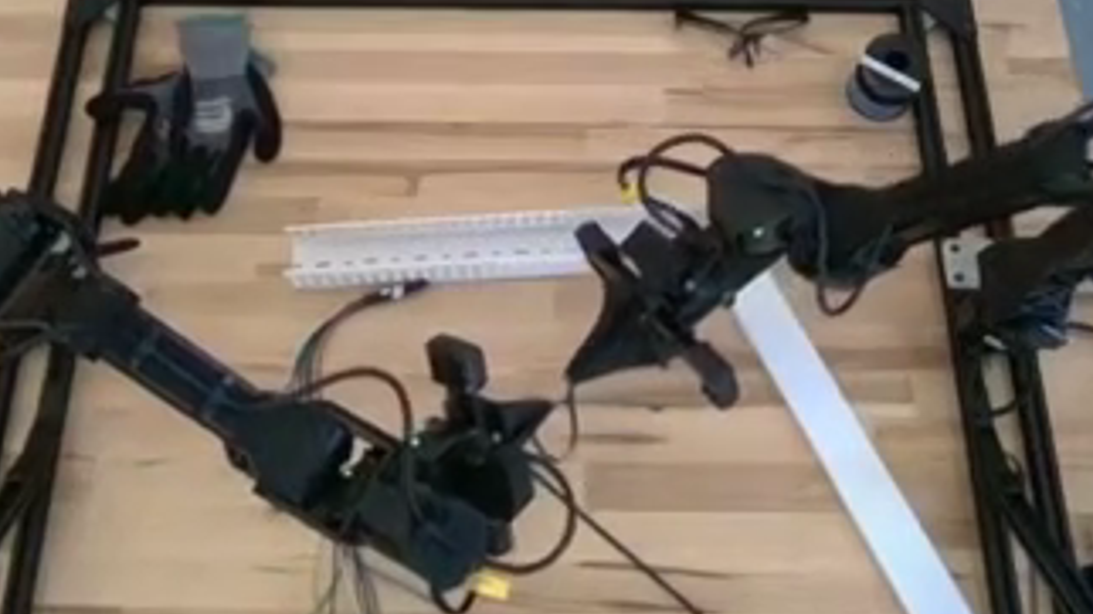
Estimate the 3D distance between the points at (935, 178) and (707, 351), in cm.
20.6
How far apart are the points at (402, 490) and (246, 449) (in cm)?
11.2
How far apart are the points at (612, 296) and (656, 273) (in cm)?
6.7
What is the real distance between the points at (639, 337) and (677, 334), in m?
0.029
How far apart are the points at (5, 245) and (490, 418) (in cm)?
38.3
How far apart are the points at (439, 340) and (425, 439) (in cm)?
7.6
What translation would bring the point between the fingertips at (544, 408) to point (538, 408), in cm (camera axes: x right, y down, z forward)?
-0.6, -0.4, -1.7
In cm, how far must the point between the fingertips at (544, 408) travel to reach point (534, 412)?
2.3
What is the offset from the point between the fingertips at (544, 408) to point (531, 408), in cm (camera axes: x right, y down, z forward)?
-1.2, -0.4, -1.9
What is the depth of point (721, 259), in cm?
84.0
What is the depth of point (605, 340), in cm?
84.0
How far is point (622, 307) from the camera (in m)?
0.846
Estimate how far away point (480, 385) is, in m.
0.831
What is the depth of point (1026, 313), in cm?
90.2
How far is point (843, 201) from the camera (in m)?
0.835
